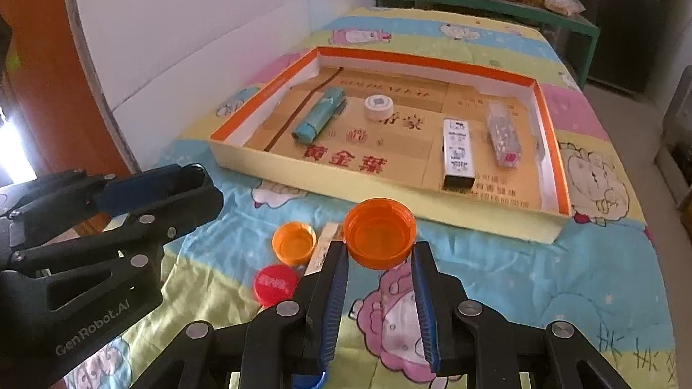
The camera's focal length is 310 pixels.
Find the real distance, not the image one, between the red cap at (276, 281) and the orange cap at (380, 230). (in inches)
around 3.4 in

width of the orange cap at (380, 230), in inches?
around 1.2 in

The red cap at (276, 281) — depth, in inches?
around 6.7 in

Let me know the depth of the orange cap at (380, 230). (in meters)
around 0.129 m

